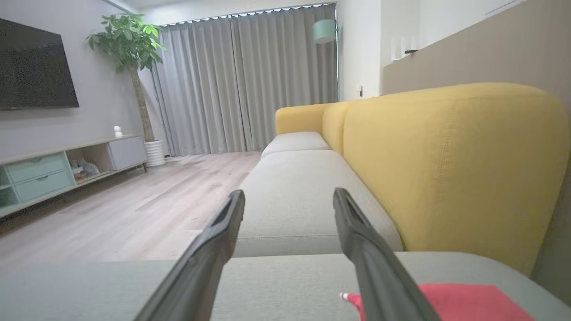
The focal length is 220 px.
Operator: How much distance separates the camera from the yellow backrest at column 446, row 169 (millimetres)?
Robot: 464 millimetres
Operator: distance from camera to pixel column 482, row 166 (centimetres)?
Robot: 44 centimetres
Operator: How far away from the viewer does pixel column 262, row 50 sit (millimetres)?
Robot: 3283 millimetres
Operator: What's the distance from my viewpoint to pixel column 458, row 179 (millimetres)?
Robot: 456 millimetres
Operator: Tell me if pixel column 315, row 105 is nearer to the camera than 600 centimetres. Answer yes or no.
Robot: yes
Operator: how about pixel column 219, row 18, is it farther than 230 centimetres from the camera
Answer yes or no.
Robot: yes
